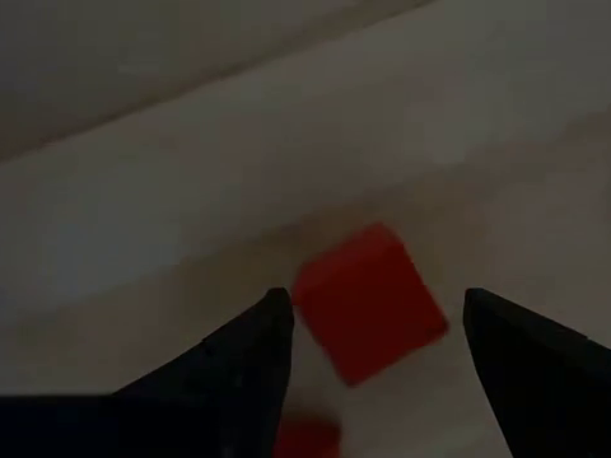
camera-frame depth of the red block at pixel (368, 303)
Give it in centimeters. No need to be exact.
11
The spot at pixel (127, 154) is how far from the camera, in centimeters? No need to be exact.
13
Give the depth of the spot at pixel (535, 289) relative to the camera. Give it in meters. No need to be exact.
0.12
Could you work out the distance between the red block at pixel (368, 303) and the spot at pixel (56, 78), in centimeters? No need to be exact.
11
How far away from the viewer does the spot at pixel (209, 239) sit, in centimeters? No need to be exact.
13
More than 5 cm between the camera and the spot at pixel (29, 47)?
yep
